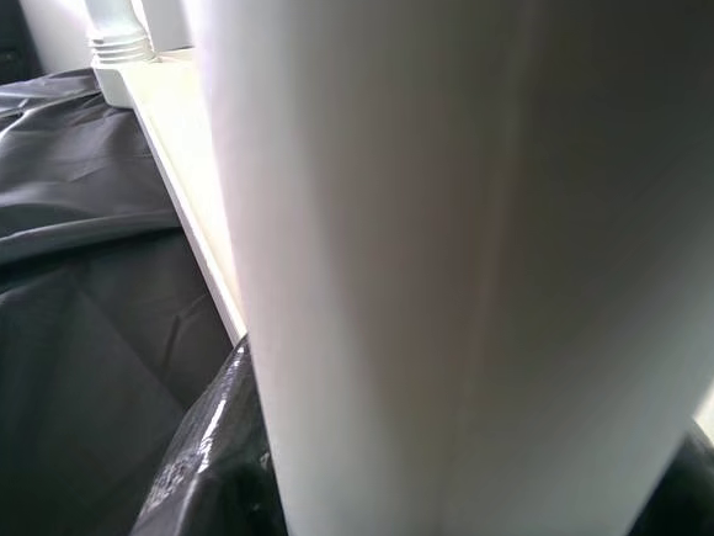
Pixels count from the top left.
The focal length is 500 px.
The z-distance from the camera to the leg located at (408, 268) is 50 millimeters.
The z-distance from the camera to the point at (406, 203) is 47 millimeters.
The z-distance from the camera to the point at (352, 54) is 44 millimeters.
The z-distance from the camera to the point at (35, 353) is 216 millimeters.
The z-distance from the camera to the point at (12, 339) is 218 millimeters.
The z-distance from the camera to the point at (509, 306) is 49 millimeters.
